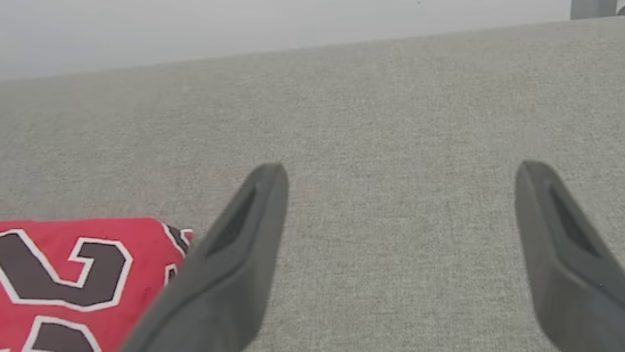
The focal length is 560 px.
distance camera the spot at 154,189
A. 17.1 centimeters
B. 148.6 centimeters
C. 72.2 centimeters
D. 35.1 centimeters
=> D. 35.1 centimeters
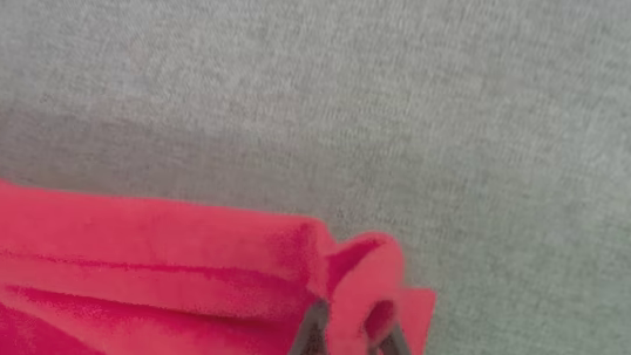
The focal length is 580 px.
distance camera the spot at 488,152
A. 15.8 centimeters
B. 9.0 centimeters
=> A. 15.8 centimeters
